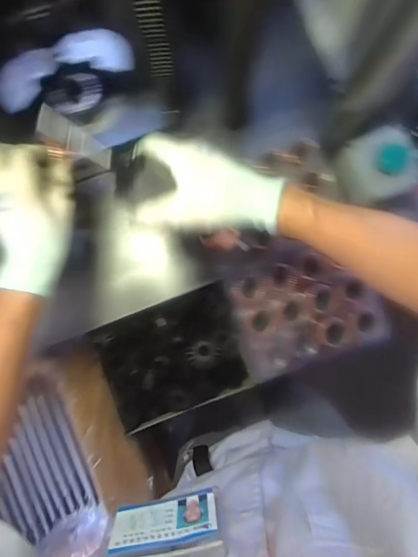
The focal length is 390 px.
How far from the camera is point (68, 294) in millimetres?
574

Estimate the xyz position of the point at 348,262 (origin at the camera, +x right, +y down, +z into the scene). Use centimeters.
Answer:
(12.4, -1.4, 34.3)

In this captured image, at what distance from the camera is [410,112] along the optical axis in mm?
561

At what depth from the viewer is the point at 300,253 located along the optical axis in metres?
0.526

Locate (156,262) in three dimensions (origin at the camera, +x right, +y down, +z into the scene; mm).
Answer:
(-77, -24, 561)

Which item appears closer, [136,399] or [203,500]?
[203,500]

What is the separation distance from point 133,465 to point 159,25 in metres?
0.581

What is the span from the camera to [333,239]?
0.343 m

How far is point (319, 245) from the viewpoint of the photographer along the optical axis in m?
0.349

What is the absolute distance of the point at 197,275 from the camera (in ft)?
1.861

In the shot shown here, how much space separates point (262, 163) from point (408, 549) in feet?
1.481

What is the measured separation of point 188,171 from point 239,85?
0.253 m

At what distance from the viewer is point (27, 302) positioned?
1.282 feet

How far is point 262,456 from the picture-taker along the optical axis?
0.453 meters

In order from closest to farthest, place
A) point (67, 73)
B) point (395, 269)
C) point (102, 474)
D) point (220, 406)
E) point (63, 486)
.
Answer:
point (395, 269) → point (67, 73) → point (102, 474) → point (63, 486) → point (220, 406)

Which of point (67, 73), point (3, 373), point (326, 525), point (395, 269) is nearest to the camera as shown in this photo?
point (326, 525)

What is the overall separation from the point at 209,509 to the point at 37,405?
0.438 meters

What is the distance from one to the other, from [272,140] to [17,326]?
50.9 centimetres

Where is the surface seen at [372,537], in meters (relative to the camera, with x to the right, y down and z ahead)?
(0.104, 0.165, 0.244)

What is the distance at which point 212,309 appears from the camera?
0.574 meters

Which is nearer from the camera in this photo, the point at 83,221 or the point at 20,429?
the point at 83,221

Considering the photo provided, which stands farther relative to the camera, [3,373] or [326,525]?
[3,373]

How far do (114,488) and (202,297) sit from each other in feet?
1.022
